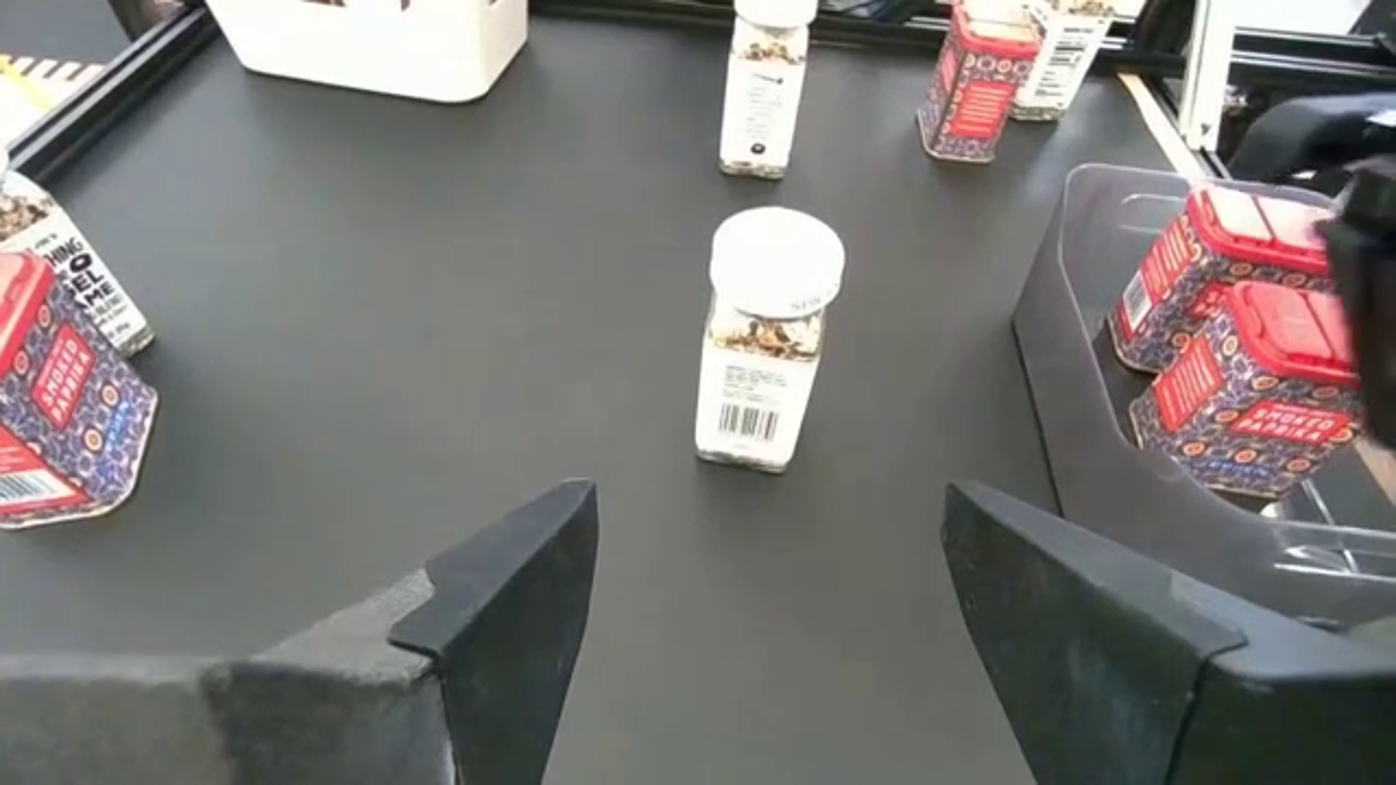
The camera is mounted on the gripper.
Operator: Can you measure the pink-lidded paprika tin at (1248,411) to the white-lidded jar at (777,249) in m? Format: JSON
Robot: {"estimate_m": 0.197}
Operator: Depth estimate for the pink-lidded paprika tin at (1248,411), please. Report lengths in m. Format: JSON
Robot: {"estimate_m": 0.272}
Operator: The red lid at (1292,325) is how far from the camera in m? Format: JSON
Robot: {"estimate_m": 0.265}
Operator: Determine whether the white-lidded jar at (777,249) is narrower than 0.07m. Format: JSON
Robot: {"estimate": true}
